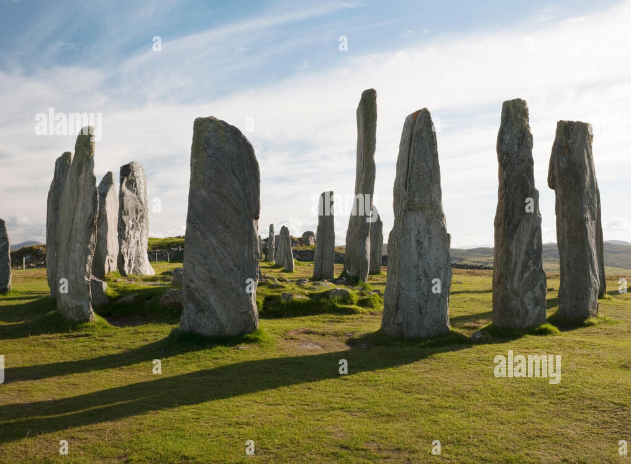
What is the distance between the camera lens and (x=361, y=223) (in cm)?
2274

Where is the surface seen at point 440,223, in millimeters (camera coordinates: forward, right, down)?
(11781, 2802, -195)

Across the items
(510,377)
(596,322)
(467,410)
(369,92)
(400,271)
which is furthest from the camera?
(369,92)

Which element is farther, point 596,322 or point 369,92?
point 369,92

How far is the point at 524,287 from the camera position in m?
12.6

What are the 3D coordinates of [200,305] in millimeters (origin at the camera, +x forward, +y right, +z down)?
(11991, -2549, 1643)

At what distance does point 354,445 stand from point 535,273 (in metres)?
8.06

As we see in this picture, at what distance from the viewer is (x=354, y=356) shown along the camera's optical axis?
1103cm

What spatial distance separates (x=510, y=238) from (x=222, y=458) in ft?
29.4

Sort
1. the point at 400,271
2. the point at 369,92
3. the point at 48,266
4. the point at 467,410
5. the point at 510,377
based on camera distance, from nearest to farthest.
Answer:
the point at 467,410
the point at 510,377
the point at 400,271
the point at 48,266
the point at 369,92

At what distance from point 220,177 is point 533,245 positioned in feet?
24.6

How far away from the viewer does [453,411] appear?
24.6ft

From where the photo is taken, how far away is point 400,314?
1179cm

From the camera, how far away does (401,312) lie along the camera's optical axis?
11.8 m

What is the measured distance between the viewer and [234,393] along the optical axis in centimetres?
864

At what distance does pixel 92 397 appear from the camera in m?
8.58

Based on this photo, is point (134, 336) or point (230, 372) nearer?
point (230, 372)

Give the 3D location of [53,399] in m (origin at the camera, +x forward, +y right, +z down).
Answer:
(8.56, -4.09, 2.61)

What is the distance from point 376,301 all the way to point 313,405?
33.8ft

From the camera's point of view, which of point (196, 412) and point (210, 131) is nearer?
point (196, 412)

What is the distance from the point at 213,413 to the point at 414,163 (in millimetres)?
6895

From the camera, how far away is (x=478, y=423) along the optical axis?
6.95 metres

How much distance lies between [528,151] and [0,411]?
11735 mm
